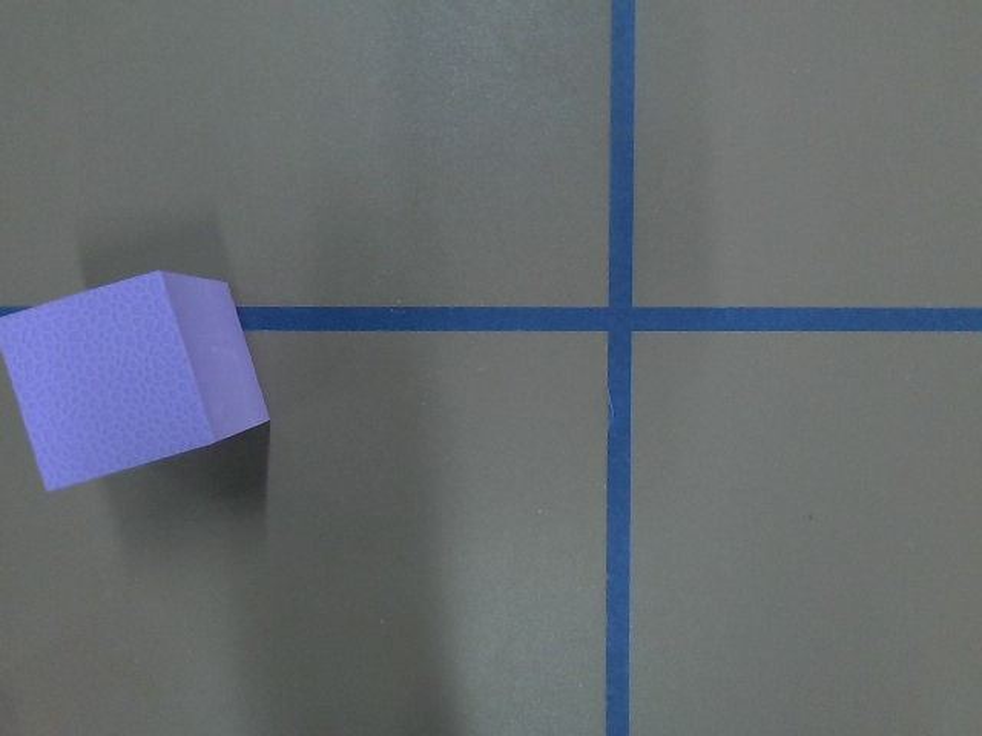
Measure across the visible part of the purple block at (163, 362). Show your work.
Actual size ≈ 8.2 cm
Endpoints: (20, 407), (243, 338)
Apparent size = √((243 − 20)² + (407 − 338)²) = 233 px
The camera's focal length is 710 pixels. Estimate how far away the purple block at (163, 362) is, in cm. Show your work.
Depth = focal length × actual size / apparent size = 710 × 8.2 / 233 = 25.0 cm
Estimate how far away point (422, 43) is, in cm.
29.8
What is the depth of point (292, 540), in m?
0.306
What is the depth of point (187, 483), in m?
0.305
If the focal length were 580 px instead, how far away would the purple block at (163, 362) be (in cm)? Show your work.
Depth = focal length × actual size / apparent size = 580 × 8.2 / 233 = 20.4 cm
